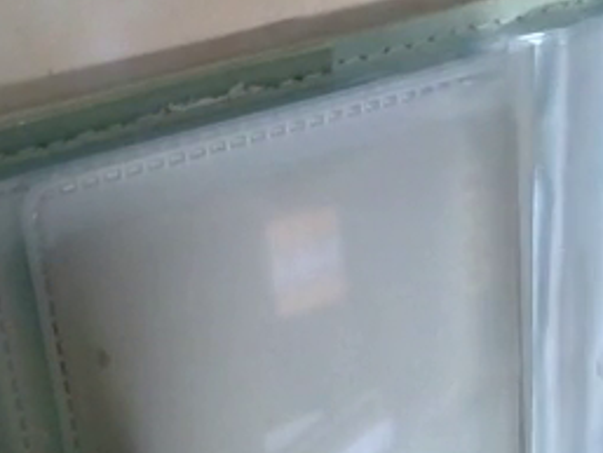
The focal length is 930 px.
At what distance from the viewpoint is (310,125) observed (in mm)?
96

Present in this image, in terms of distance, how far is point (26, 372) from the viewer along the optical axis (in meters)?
0.085

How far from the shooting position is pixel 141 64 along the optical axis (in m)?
0.090

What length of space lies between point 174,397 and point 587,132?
2.34 inches

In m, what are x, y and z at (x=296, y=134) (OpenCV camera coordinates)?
(-0.001, -0.009, 0.095)

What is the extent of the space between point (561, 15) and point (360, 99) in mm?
31

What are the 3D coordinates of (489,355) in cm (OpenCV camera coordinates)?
(2.2, 1.5, 11.7)

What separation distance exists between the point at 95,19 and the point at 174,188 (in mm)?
18

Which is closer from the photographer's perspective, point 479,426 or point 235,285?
point 235,285

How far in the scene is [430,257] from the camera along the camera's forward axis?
10.7 centimetres

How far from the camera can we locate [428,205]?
0.105 m

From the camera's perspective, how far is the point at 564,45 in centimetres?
11.3

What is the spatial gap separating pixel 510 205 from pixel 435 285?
0.53 inches

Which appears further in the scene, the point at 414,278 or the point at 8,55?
the point at 414,278

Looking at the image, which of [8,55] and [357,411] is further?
[357,411]

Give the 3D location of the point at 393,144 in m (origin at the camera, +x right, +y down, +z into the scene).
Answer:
(0.009, -0.009, 0.101)

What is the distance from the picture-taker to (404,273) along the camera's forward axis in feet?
0.346

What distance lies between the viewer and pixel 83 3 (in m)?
0.085

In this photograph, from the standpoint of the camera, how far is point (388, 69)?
102 mm

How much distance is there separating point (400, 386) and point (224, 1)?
4.8 cm
